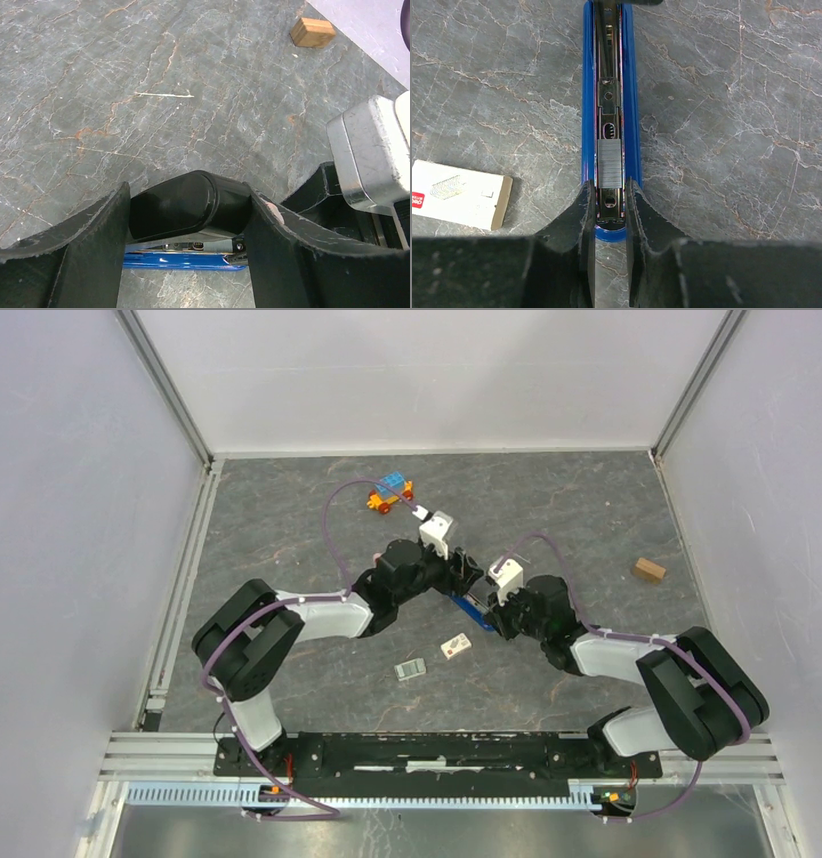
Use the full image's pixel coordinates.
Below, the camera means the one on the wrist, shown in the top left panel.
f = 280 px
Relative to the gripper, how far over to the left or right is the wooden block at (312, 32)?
Right: 18.7 centimetres.
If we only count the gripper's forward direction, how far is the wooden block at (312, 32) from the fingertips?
32.2 centimetres.
